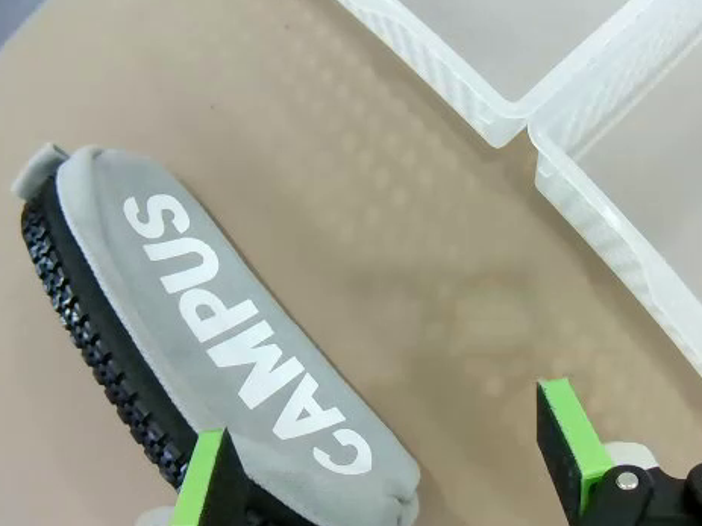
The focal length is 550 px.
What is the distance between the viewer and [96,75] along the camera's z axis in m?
0.289

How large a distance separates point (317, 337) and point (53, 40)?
0.255 m

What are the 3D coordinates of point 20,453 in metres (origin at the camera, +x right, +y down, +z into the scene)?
(-0.198, 0.113, 0.274)

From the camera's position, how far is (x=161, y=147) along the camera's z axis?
27.5 centimetres

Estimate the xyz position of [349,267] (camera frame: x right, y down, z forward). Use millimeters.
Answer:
(-1, 2, 251)

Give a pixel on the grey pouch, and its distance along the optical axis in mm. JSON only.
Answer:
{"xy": [187, 299], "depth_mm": 214}

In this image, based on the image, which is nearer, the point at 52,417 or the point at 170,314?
the point at 170,314

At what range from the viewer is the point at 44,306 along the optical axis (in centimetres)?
27.8

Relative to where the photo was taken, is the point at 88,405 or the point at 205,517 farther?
the point at 88,405

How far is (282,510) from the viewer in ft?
0.520

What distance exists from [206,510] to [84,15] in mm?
313

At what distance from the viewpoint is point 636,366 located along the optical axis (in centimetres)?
22.3

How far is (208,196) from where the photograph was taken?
267 millimetres

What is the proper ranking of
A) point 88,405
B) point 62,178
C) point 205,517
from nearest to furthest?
point 205,517
point 62,178
point 88,405

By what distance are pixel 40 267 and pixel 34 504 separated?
0.615 ft

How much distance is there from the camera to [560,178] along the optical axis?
17.7 centimetres

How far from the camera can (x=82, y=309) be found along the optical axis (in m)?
0.166

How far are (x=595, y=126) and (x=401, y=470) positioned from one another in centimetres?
17.8
